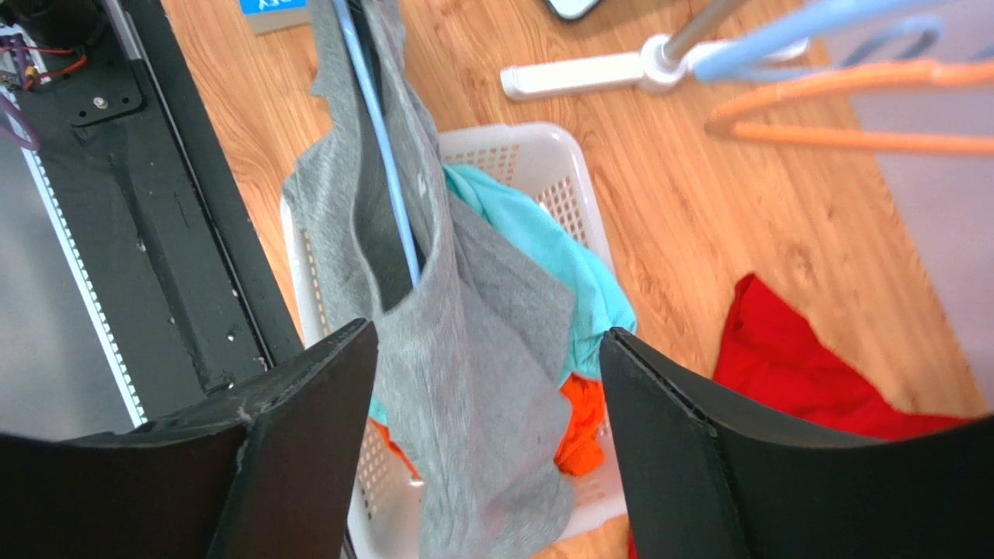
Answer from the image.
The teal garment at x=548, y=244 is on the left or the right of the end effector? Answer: Right
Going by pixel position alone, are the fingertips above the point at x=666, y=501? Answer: Yes
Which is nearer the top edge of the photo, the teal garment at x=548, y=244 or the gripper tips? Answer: The teal garment at x=548, y=244
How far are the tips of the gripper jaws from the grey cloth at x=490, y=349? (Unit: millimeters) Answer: 229 mm
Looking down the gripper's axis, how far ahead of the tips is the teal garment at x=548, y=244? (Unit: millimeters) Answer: 219 mm
